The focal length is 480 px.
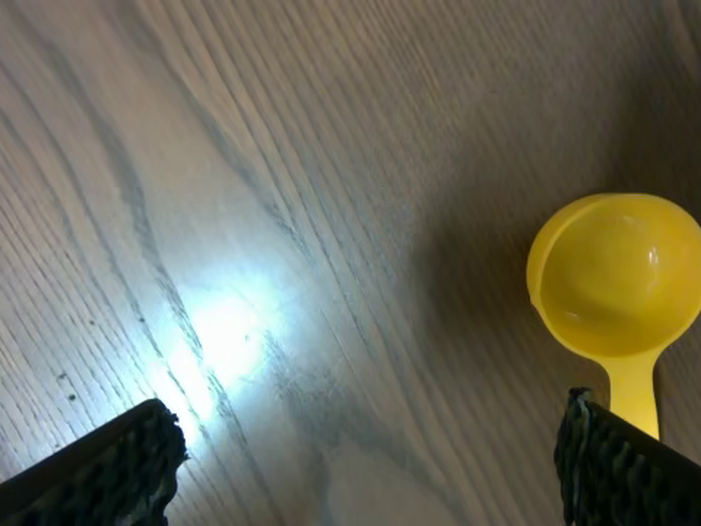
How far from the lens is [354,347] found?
8.54 inches

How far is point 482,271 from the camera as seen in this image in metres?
0.208

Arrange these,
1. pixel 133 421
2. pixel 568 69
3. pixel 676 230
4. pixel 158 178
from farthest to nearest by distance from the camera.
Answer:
pixel 158 178, pixel 568 69, pixel 676 230, pixel 133 421

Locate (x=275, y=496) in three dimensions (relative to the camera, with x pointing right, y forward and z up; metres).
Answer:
(-0.035, 0.226, -0.111)

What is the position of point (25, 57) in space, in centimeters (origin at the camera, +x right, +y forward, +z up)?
(-15.1, 22.5, 9.5)

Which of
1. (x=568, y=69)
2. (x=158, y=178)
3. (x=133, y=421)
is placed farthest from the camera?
(x=158, y=178)

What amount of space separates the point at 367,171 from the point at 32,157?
6.22 inches

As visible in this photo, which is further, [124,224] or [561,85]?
[124,224]

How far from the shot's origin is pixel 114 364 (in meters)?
0.230

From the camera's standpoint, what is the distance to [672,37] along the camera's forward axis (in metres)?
0.193

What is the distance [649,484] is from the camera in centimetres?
6.6

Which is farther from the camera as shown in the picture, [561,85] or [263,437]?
[263,437]

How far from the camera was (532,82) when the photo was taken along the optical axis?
20.1 cm

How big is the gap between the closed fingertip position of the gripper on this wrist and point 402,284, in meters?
0.122

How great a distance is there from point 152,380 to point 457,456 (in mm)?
147

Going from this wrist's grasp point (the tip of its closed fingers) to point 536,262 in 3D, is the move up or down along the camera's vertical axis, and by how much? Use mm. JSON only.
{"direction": "up", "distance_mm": 34}

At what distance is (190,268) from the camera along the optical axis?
0.223 m

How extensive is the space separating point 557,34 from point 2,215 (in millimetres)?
267

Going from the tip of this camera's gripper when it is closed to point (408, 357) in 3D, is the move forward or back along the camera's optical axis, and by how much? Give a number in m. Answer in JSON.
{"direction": "forward", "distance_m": 0.119}

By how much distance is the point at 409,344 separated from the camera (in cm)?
21.4

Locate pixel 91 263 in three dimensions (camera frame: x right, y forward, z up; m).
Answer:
(-0.122, 0.228, 0.000)

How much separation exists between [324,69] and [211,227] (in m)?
0.087

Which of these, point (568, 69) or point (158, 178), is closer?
point (568, 69)

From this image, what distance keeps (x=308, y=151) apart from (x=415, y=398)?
12.1 centimetres

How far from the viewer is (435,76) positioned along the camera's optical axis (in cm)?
20.5

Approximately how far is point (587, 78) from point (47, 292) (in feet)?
0.872

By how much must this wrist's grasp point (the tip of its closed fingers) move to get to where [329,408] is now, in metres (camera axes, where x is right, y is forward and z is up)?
(-0.013, 0.125, -0.033)
